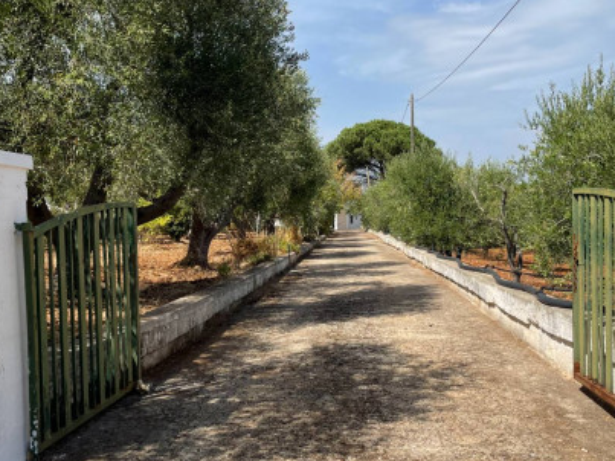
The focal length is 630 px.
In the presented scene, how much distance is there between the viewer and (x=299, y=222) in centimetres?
2846

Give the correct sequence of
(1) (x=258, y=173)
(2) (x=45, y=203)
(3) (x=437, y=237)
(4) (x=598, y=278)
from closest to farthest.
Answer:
(4) (x=598, y=278), (2) (x=45, y=203), (1) (x=258, y=173), (3) (x=437, y=237)

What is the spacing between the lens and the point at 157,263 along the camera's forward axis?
18770 millimetres

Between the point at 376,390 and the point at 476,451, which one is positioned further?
the point at 376,390

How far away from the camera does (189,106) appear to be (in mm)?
8621

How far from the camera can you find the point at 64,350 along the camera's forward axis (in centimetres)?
439

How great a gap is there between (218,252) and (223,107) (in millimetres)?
16654

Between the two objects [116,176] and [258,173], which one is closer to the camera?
[116,176]

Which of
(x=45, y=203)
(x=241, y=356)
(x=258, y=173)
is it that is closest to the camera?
(x=241, y=356)

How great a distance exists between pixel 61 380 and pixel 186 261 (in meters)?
13.4

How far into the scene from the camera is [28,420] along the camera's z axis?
406 centimetres

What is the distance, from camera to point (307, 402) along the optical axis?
18.1 feet

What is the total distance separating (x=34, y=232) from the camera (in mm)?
4084

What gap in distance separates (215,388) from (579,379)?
3352 millimetres

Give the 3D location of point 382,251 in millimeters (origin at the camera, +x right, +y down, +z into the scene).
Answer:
(3826, 1077, 32189)

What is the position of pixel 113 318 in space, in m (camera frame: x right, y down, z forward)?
(-1.63, 0.74, 5.23)

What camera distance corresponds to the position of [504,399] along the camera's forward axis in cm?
558

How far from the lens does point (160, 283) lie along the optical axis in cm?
1320

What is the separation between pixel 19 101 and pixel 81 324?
4063 mm

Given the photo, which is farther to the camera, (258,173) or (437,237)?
(437,237)

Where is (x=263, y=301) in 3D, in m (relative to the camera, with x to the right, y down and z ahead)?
(-0.92, 1.48, 12.98)

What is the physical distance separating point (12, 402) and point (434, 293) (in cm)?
1078

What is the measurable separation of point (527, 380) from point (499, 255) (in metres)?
25.3
